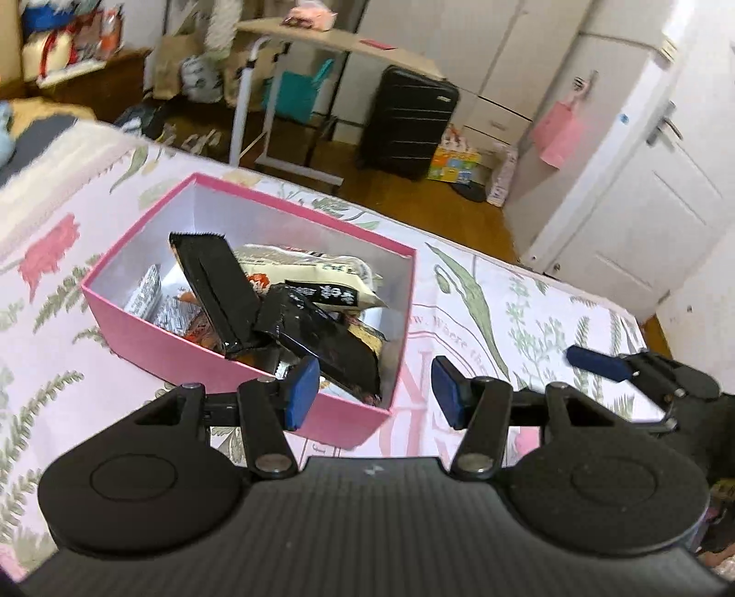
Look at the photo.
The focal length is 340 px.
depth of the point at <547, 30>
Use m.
Approximately 1.22 meters

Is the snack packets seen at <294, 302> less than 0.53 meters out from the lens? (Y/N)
Y

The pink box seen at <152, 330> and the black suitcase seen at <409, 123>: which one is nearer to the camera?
The pink box

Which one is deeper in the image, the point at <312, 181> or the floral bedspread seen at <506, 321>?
The point at <312, 181>

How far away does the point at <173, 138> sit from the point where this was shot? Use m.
Approximately 1.22 meters

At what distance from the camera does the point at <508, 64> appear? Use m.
Approximately 1.39 meters

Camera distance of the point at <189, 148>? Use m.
Approximately 1.21 meters

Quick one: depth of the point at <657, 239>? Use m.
Approximately 1.23 meters

